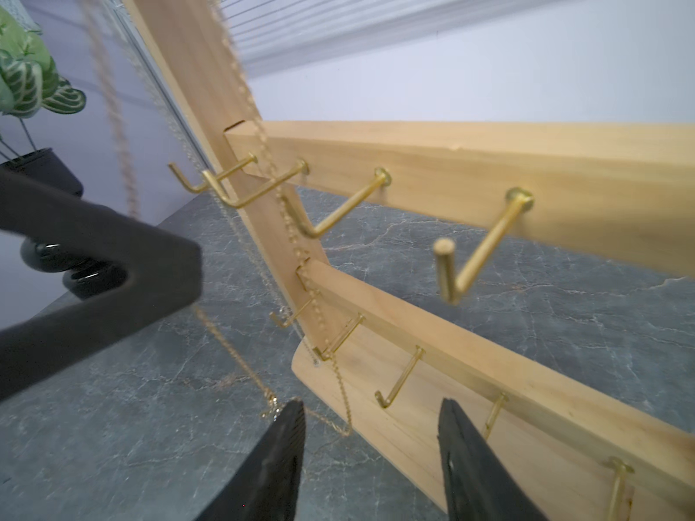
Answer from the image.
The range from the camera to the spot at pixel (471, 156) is 6.3 cm.
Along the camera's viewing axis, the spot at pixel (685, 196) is 4.3 cm out.
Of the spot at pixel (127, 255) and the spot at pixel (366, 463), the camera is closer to the spot at pixel (127, 255).
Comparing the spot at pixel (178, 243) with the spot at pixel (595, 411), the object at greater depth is the spot at pixel (595, 411).
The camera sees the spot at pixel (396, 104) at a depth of 43.9 cm.
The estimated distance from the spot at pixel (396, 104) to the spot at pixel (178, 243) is 44.2 cm.
